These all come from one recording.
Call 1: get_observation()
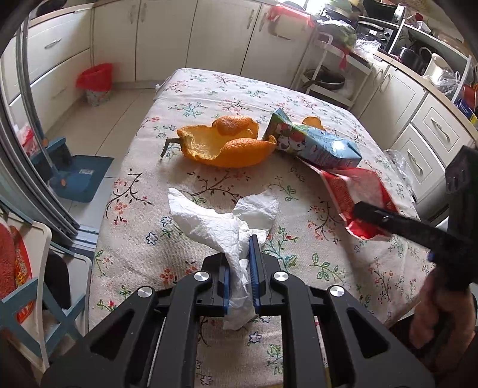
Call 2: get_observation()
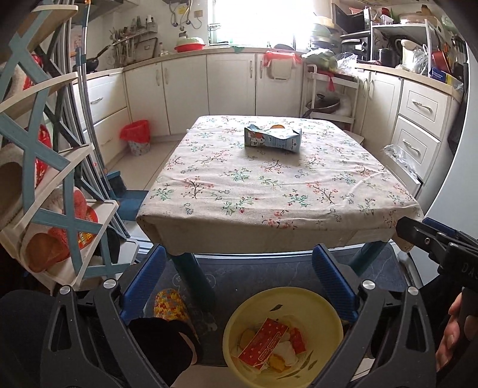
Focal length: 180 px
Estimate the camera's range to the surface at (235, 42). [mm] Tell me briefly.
1420 mm.
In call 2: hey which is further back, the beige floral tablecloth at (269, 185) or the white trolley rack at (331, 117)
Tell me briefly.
the white trolley rack
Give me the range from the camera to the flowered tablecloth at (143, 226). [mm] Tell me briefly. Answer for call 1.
Somewhere near 128 mm.
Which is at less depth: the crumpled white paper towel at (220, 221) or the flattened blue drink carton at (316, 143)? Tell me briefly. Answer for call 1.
That's the crumpled white paper towel.
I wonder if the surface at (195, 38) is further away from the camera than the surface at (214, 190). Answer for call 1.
Yes
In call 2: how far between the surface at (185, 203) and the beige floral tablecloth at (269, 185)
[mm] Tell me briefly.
It comes to 131 mm.
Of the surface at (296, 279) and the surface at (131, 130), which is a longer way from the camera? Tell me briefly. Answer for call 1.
The farther one is the surface at (131, 130).
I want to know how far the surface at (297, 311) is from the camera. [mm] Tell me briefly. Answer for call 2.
Around 354 mm.
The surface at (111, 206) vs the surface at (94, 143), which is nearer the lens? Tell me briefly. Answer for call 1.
The surface at (111, 206) is nearer.
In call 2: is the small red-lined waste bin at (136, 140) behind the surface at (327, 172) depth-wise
Yes
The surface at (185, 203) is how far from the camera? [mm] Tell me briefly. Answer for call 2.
Roughly 249 mm.
